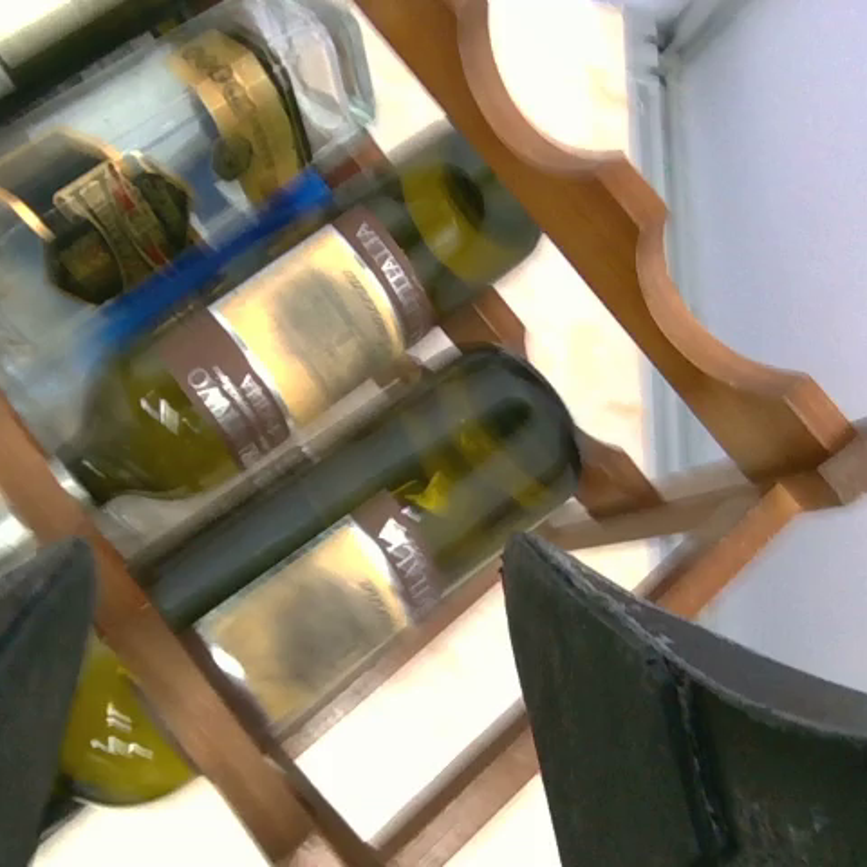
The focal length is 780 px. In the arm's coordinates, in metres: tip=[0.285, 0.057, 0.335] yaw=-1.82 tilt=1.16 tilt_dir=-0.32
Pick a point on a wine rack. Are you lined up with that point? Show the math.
Wine rack: at (810, 456)
Going straight down, the gripper lands at: (257, 587)
Error right in the picture ≈ 0.180 m
Error up in the picture ≈ 0.045 m
Picture right, in the arm's axes = (cos(yaw), sin(yaw)) = (cos(-1.82), sin(-1.82)) = (-0.247, -0.969)
Picture up, in the arm's axes = (-sin(yaw), cos(yaw)) = (0.969, -0.247)
Move = error right × picture right + error up × picture up = 0.180 × (-0.247, -0.969) + 0.045 × (0.969, -0.247) = (-0.001, -0.186) m
Goal = tip + move = (0.285, 0.057) + (-0.001, -0.186) = (0.284, -0.129) m
Distance to move = √((-0.001)² + (-0.186)²) = 0.186 m
Lined up (within 0.02 m)? 0.186 ≥ 0.02, so no
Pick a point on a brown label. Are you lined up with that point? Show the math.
Brown label: at (230, 392)
Going straight down, the gripper lands at: (257, 587)
Error right in the picture ≈ -0.007 m
Error up in the picture ≈ 0.077 m
Picture right, in the arm's axes = (cos(yaw), sin(yaw)) = (cos(-1.82), sin(-1.82)) = (-0.247, -0.969)
Picture up, in the arm's axes = (-sin(yaw), cos(yaw)) = (0.969, -0.247)
Move = error right × picture right + error up × picture up = -0.007 × (-0.247, -0.969) + 0.077 × (0.969, -0.247) = (0.076, -0.012) m
Goal = tip + move = (0.285, 0.057) + (0.076, -0.012) = (0.361, 0.045) m
Distance to move = √(0.076² + (-0.012)²) = 0.077 m
Lined up (within 0.02 m)? 0.077 ≥ 0.02, so no
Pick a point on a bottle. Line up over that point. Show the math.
Bottle: at (326, 564)
Going straight down, the gripper lands at: (257, 587)
Error right in the picture ≈ 0.020 m
Error up in the picture ≈ 0.007 m
Picture right, in the arm's axes = (cos(yaw), sin(yaw)) = (cos(-1.82), sin(-1.82)) = (-0.247, -0.969)
Picture up, in the arm's axes = (-sin(yaw), cos(yaw)) = (0.969, -0.247)
Move = error right × picture right + error up × picture up = 0.020 × (-0.247, -0.969) + 0.007 × (0.969, -0.247) = (0.002, -0.021) m
Goal = tip + move = (0.285, 0.057) + (0.002, -0.021) = (0.287, 0.036) m
Distance to move = √(0.002² + (-0.021)²) = 0.021 m
Lined up before moving (within 0.02 m)? 0.021 ≥ 0.02, so no
